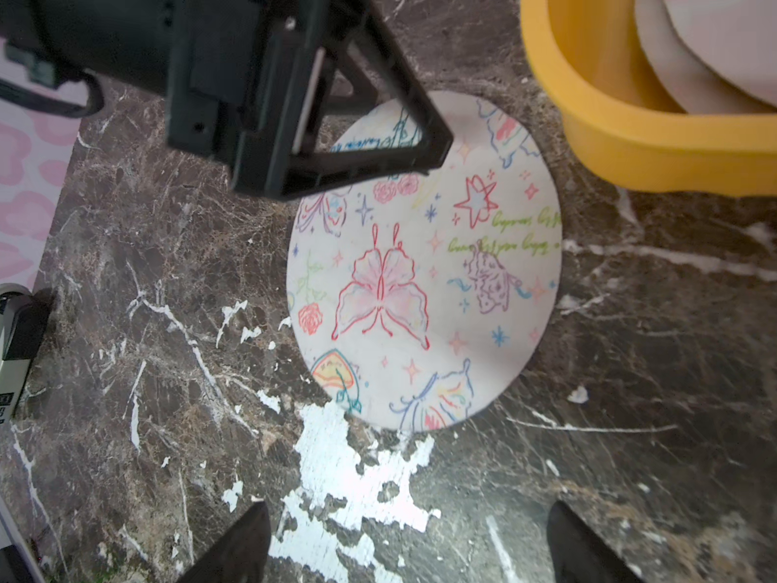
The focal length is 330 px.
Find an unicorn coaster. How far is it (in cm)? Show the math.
Position in the image: (424, 262)
Opposite edges: (311, 371), (549, 175)
Apparent size = √((549 − 311)² + (371 − 175)²) = 308 px
Physical size ≈ 17.3 cm
Depth = focal length × physical size / apparent size = 330 × 17.3 / 308 = 18.5 cm
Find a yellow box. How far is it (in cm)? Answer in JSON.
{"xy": [647, 146], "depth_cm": 8.6}
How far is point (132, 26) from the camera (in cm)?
10.2
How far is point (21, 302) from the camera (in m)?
0.368
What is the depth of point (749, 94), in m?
0.119
